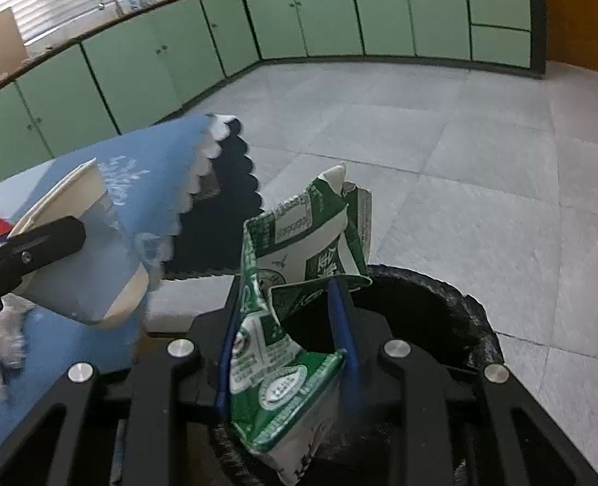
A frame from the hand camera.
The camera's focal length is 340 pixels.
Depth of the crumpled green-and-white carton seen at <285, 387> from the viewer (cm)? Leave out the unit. 7.7
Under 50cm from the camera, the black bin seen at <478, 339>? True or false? True
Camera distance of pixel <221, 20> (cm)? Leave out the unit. 194.1
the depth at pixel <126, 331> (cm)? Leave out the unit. 22.5
